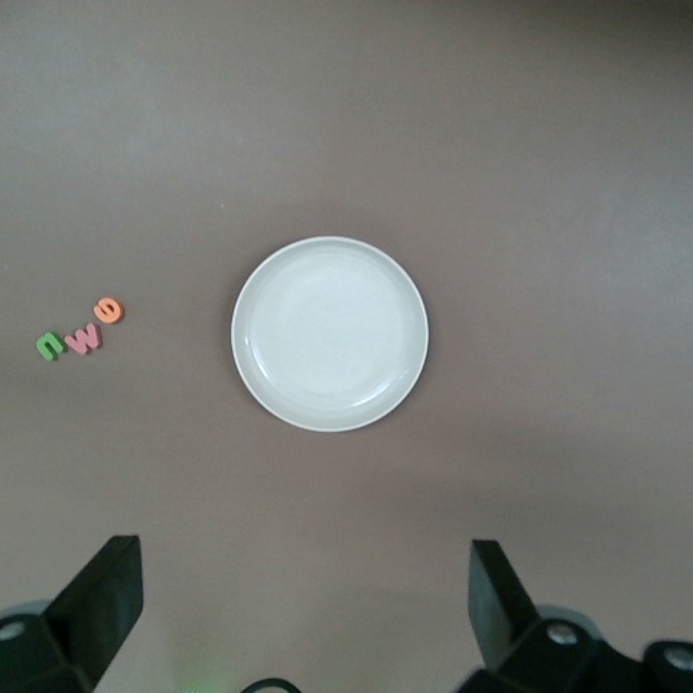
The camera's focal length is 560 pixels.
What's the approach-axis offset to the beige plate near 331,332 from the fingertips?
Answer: Close to 16.7 in.
